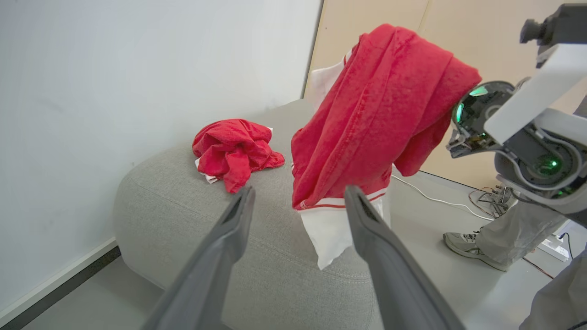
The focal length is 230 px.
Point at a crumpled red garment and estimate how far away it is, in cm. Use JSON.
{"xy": [232, 146], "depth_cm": 43.5}
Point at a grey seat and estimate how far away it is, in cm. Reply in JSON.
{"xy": [183, 196], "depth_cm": 40.8}
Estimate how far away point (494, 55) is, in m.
1.107
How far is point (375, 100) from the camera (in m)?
0.191
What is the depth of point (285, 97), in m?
1.331
